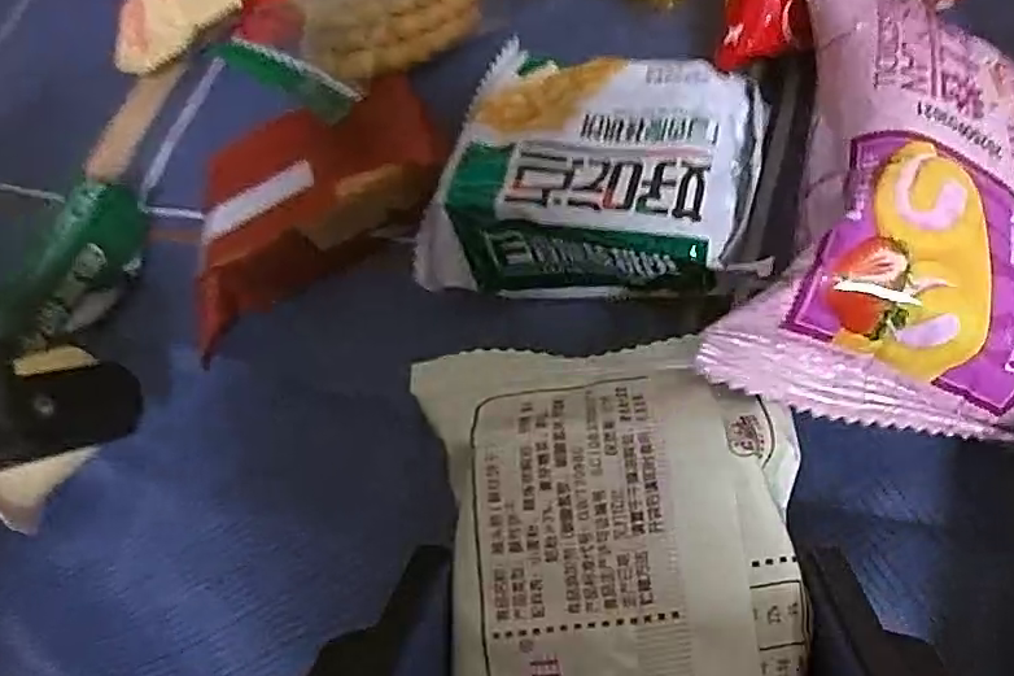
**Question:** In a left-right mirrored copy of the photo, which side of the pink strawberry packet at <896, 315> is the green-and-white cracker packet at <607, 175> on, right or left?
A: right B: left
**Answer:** A

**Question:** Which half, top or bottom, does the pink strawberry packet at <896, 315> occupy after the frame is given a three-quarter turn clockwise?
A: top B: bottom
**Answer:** A

